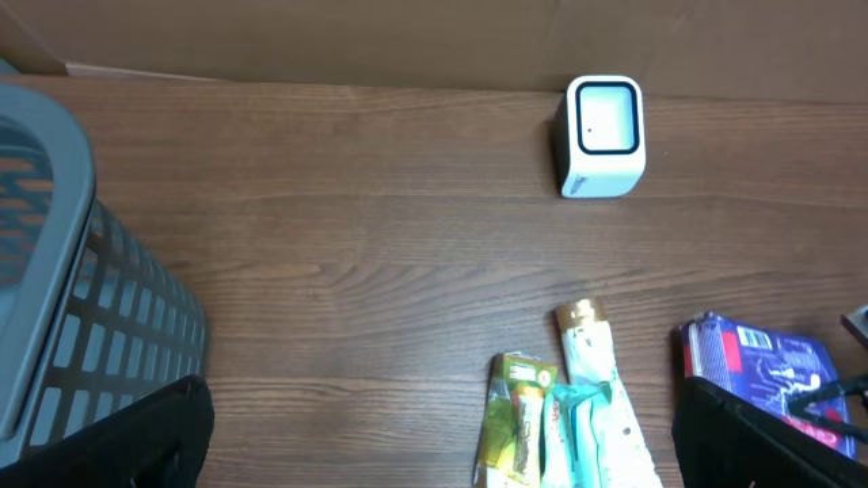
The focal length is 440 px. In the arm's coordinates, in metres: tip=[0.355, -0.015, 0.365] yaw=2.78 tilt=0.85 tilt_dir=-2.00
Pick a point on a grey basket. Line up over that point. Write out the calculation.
Grey basket: pixel (103, 326)
Where the gripper would land: (405, 423)
Error right in the image: about -0.186 m
Error up in the image: about 0.050 m
Image right, in the arm's axes = (cos(yaw), sin(yaw)) = (cos(2.78), sin(2.78)) = (-0.935, 0.354)
Image up, in the arm's axes = (-sin(yaw), cos(yaw)) = (-0.354, -0.935)
Move = error right * image right + error up * image up = -0.186 * (-0.935, 0.354) + 0.050 * (-0.354, -0.935) = (0.156, -0.113) m
Target = tip + move = (0.355, -0.015) + (0.156, -0.113) = (0.511, -0.128) m
Distance to move = sqrt(0.156^2 + (-0.113)^2) = 0.193 m
Already lined up (within 0.02 m)? 0.193 >= 0.02, so no
